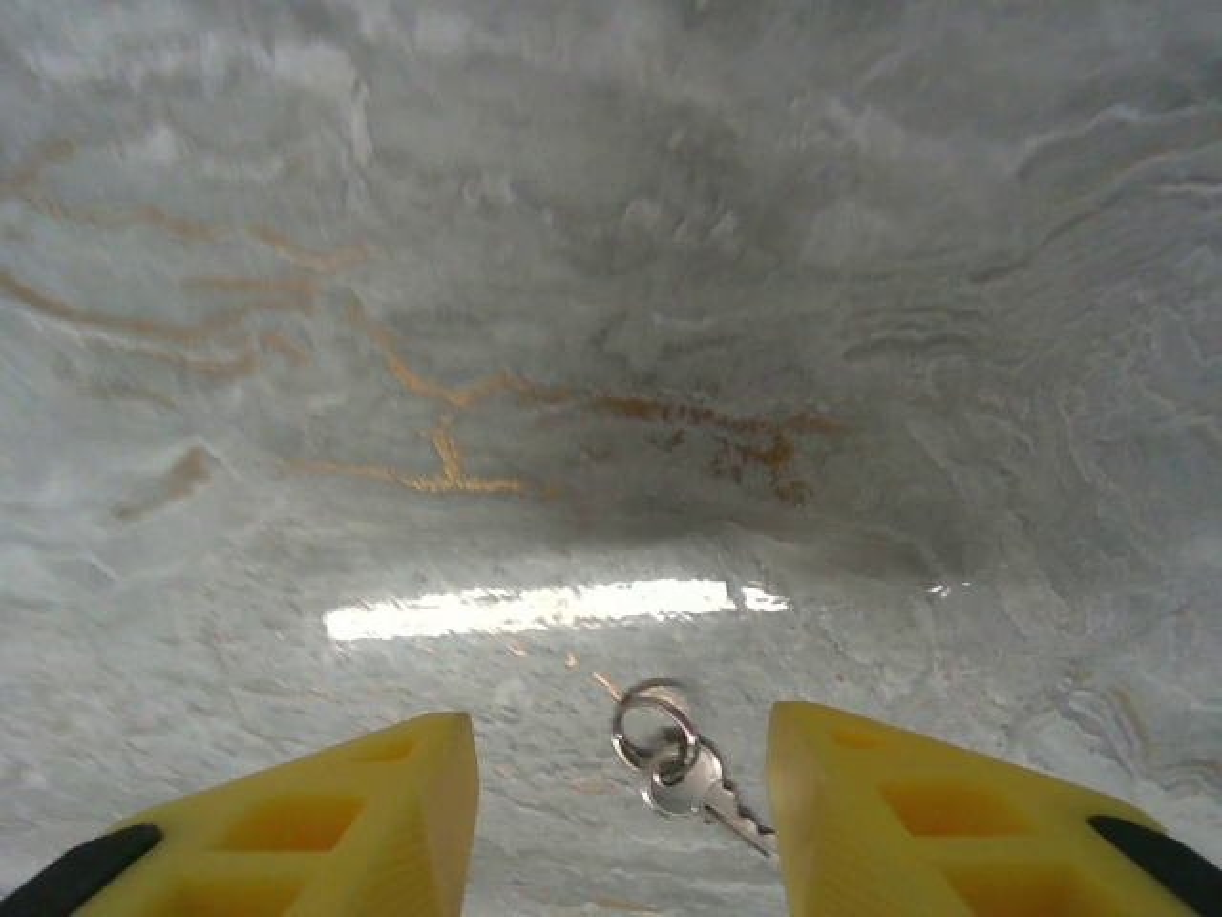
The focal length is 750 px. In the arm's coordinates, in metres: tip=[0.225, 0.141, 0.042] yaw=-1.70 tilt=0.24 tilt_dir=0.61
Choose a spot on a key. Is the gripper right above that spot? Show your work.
Key: pixel (722, 793)
Where the gripper would land: (652, 622)
Error right in the image ≈ 0.012 m
Error up in the image ≈ -0.034 m
Image right, in the arm's axes = (cos(yaw), sin(yaw)) = (cos(-1.70), sin(-1.70)) = (-0.129, -0.992)
Image up, in the arm's axes = (-sin(yaw), cos(yaw)) = (0.992, -0.129)
Move = error right × image right + error up × image up = 0.012 × (-0.129, -0.992) + (-0.034) × (0.992, -0.129) = (-0.035, -0.008) m
New position = tip + move = (0.225, 0.141) + (-0.035, -0.008) = (0.190, 0.133) m
Distance to move = √((-0.035)² + (-0.008)²) = 0.036 m
Lined up (within 0.02 m)? 0.036 ≥ 0.02, so no
